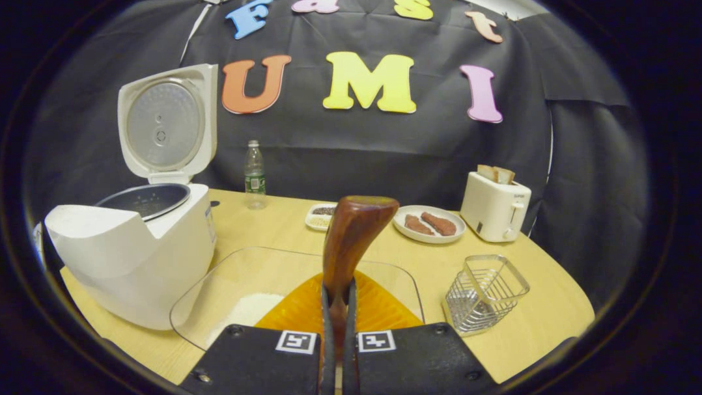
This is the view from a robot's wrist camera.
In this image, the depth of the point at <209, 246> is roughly 262 millimetres.
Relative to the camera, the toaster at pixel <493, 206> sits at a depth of 416 millimetres.
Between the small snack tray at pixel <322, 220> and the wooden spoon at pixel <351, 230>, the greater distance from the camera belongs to the small snack tray.
